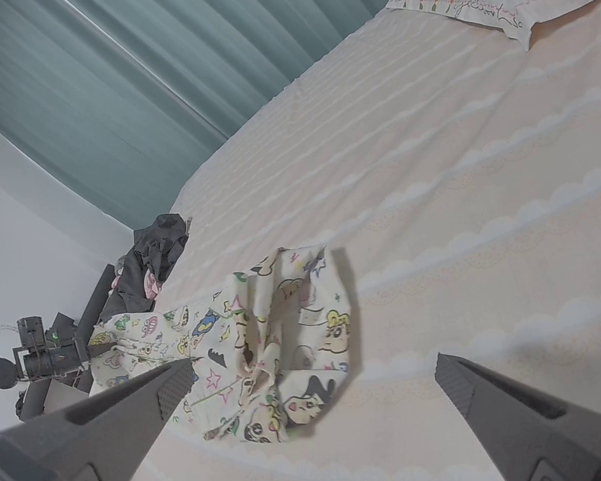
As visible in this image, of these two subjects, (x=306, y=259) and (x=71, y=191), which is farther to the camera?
(x=71, y=191)

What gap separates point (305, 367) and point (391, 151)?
0.845 feet

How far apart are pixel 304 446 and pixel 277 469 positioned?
0.121ft

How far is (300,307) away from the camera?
10.11 inches

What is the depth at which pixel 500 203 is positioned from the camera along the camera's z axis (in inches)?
6.48

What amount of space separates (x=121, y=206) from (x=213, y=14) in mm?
1914

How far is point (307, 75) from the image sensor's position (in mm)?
934

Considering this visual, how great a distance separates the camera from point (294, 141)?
565 mm

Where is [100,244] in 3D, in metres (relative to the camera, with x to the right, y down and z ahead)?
(-1.982, 0.047, 2.176)

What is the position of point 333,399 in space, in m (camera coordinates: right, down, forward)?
(0.026, 0.126, 0.184)

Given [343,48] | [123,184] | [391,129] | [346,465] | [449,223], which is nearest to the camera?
[346,465]

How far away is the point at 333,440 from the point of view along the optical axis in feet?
0.537

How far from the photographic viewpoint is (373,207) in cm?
26.7

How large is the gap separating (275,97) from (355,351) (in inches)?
47.15

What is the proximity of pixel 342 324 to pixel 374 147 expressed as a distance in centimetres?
23.2

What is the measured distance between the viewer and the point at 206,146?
1703mm

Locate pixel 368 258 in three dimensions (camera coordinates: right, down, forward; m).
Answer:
(0.064, 0.017, 0.237)

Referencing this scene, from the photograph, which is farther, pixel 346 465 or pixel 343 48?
pixel 343 48

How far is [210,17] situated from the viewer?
1068mm

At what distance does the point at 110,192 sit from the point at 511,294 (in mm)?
2753

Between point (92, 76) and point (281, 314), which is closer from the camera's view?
point (281, 314)

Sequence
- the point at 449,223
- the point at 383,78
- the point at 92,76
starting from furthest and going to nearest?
the point at 92,76 → the point at 383,78 → the point at 449,223

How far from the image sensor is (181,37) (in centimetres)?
114.2
